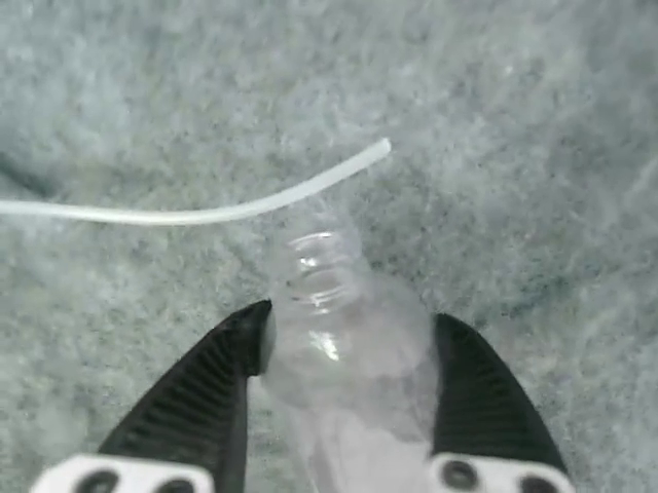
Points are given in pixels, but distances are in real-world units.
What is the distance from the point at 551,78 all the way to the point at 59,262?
0.14 meters

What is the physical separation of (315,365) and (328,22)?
0.09 meters

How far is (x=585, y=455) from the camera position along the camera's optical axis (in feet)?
0.54

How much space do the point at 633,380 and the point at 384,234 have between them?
0.326ft

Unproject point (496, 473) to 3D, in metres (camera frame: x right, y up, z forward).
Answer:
(0.025, -0.036, 0.074)

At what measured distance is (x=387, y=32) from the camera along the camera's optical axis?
11.6cm

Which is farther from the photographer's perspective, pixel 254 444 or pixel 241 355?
pixel 254 444

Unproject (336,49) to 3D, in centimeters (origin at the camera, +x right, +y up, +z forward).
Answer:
(-0.1, 5.0, 11.7)

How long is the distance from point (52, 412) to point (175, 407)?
0.286 ft

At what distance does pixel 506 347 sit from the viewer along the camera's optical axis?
0.15m

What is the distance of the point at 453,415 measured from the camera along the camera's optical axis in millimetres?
90

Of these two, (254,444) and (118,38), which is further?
(254,444)

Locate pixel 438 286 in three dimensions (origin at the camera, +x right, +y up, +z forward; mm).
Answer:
(30, -12, 140)

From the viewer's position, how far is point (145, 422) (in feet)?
0.28

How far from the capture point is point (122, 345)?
0.14m

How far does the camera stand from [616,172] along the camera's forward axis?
0.13m

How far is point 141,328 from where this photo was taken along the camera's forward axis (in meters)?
0.14

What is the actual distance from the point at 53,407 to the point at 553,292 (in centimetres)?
16.1

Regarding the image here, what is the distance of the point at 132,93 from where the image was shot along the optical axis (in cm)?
11.8

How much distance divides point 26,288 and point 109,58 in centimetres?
7.0

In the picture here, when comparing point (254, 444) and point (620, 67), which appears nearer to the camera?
point (620, 67)
